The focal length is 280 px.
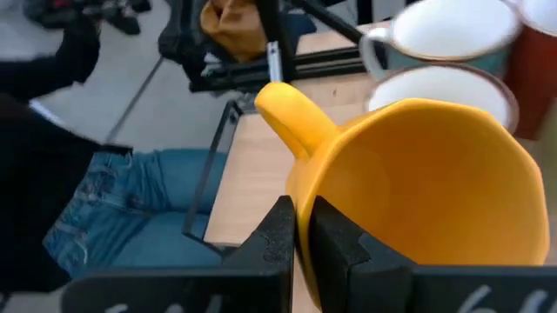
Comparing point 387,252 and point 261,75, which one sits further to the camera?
point 261,75

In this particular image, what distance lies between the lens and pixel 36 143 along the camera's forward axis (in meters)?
0.571

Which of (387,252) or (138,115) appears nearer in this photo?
(387,252)

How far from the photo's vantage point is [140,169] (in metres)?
0.692

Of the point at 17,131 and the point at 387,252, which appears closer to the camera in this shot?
the point at 387,252

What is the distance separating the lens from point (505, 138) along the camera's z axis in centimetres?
9.7

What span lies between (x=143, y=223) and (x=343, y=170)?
24.36 inches

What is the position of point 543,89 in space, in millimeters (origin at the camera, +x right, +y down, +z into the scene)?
(213, -54, 223)

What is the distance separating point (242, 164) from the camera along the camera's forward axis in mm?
382

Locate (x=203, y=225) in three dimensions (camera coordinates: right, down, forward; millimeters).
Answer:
(-91, 84, 347)

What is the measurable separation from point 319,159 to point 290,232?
0.103 feet

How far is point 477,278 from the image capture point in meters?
0.034

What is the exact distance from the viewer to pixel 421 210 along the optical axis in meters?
0.140

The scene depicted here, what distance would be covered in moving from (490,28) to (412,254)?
0.199 metres

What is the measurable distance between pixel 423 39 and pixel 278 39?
1.284ft

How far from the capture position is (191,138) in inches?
70.94

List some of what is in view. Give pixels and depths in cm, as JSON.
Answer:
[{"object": "handle", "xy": [291, 117], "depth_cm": 10.5}]

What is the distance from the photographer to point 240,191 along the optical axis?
0.358 meters
